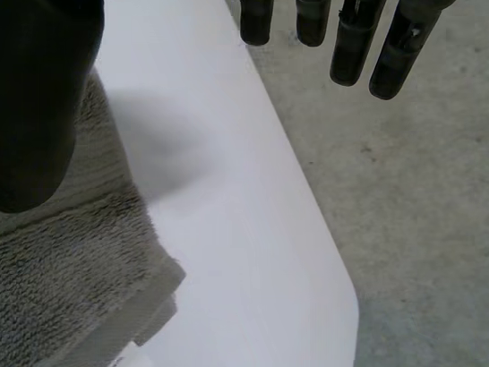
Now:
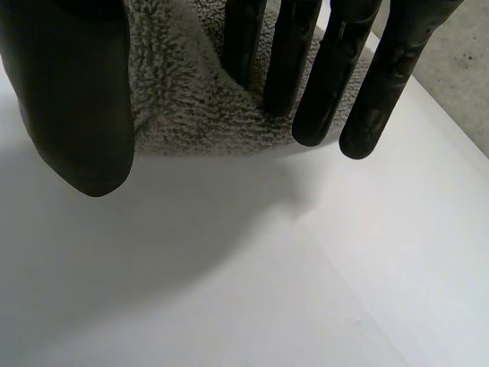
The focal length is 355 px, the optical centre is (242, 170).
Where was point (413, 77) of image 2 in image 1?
[242, 42]
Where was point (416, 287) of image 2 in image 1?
out of view
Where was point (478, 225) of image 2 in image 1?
[200, 203]
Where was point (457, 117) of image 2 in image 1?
[273, 96]
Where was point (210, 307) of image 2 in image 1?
out of view
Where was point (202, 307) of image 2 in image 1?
out of view
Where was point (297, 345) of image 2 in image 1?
out of view
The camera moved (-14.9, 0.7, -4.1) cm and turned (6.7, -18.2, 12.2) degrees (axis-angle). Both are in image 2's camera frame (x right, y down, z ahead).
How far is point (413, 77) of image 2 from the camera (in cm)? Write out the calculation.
In image 1: (242, 42)
Lens distortion: small
Corrected for the turn = (242, 42) rotated by (-6.7, 18.2, -12.2) degrees = (332, 74)
Parallax in x = 332 − 413 = -81 px
Pixels from centre = 332 − 242 = 90 px
Depth = (focal length × move right − pixels from centre × move ahead) ÷ parallax = (355 × (-14.9) − 90 × (-4.1)) ÷ (-81) = (-5289.5 − (-369)) ÷ (-81) = -4920.5 ÷ (-81) = 60.7 cm
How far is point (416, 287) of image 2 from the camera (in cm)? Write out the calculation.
In image 1: out of view, so can't triangulate
Depth by eye ≈ 19.1 cm
